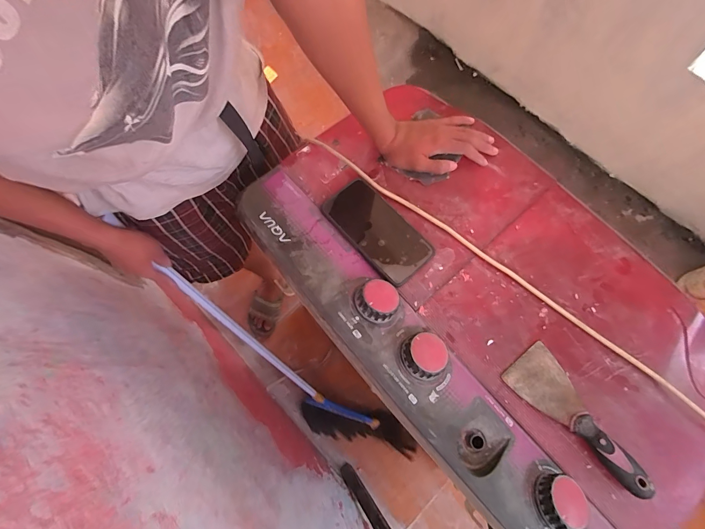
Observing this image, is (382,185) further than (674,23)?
No

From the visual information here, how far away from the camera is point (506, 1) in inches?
54.49

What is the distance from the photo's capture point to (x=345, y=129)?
0.586 m

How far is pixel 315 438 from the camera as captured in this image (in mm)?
1259

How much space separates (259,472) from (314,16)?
776 mm

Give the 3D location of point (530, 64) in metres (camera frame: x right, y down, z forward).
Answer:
(0.754, -0.844, 1.480)

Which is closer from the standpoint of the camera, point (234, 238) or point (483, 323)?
point (483, 323)

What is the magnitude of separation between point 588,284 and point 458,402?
254 mm

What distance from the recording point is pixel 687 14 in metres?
1.035

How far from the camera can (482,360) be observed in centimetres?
47.1

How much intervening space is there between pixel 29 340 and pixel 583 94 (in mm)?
1811

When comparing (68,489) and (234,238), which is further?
(234,238)

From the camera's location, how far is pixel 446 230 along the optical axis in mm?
522

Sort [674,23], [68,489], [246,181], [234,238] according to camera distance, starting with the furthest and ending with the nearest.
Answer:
1. [674,23]
2. [234,238]
3. [246,181]
4. [68,489]

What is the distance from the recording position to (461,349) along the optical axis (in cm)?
47.9

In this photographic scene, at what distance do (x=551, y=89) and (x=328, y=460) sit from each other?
5.627 ft

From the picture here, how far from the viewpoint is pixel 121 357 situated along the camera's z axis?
0.634 meters

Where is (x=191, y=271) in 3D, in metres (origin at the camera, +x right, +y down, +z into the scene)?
(-0.371, 0.016, 0.847)

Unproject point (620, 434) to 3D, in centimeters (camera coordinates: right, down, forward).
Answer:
(33.3, 21.0, 43.5)

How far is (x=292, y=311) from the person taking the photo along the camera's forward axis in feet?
4.510

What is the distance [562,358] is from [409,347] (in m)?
0.210

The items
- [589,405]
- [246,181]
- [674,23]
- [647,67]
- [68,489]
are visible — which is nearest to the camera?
[68,489]

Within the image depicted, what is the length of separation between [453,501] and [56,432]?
123.8 cm
